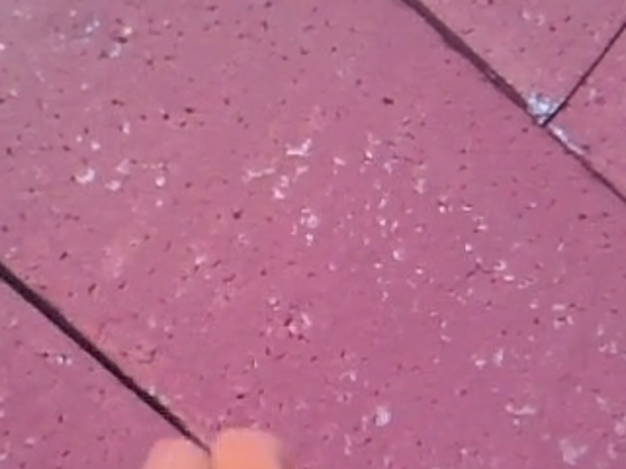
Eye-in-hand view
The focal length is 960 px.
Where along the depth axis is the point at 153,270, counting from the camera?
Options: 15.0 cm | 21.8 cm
21.8 cm

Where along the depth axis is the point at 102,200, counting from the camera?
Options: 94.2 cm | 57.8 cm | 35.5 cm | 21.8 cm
21.8 cm

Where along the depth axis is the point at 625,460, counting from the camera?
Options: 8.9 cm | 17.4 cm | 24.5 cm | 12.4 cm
24.5 cm

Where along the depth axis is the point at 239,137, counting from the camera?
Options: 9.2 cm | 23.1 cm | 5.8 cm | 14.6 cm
23.1 cm

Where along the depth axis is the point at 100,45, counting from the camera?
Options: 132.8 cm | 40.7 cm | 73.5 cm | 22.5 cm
22.5 cm

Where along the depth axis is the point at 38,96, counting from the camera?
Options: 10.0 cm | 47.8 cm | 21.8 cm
21.8 cm

